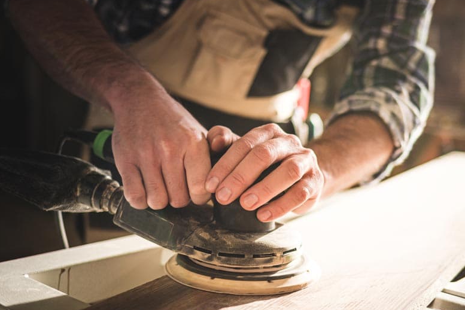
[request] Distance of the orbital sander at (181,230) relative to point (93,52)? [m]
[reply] 0.248
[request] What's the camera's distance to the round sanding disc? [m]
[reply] 0.744
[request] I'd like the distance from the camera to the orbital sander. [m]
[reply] 0.758
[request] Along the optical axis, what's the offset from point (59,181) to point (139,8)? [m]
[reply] 0.353
